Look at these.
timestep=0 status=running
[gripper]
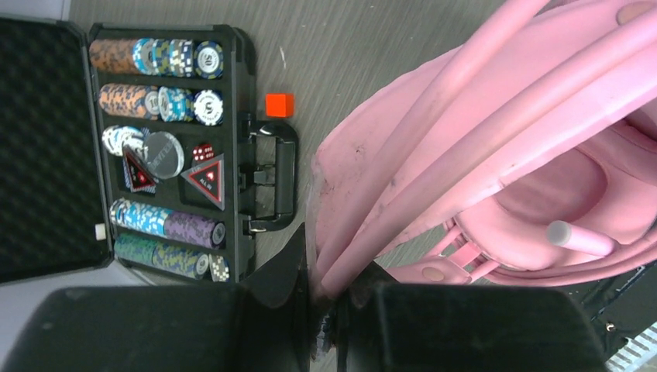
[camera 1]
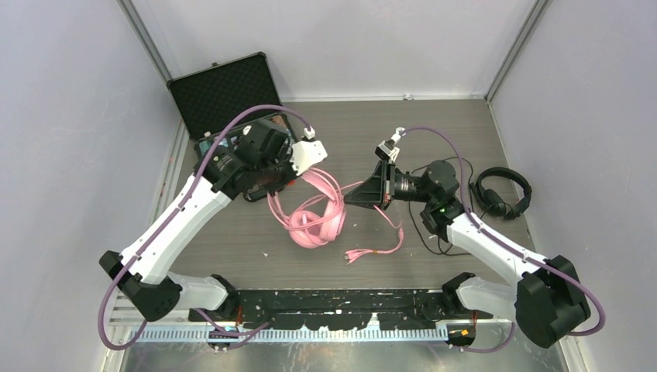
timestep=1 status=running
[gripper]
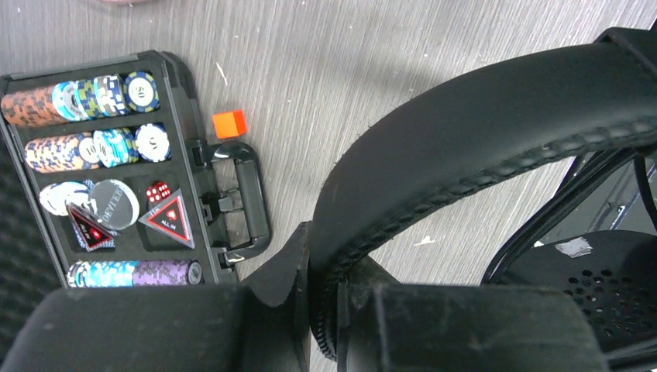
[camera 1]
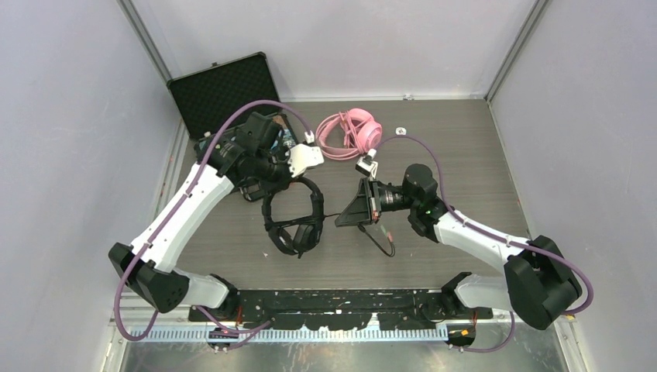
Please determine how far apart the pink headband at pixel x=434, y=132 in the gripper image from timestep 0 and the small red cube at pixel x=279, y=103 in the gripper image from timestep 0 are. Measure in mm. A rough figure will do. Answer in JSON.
{"value_mm": 315}
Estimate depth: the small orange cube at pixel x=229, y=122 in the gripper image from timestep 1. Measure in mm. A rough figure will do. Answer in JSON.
{"value_mm": 355}
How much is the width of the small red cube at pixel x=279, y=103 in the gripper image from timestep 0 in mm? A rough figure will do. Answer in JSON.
{"value_mm": 33}
